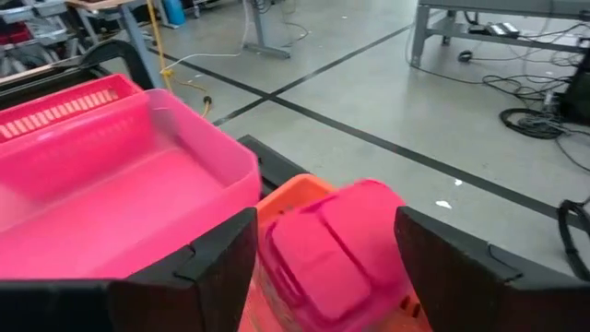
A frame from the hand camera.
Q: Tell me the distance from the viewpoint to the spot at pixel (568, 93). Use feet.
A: Somewhere near 5.1 ft.
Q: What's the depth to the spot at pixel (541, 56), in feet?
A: Maybe 7.1 ft.
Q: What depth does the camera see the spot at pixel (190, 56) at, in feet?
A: About 10.1 ft.
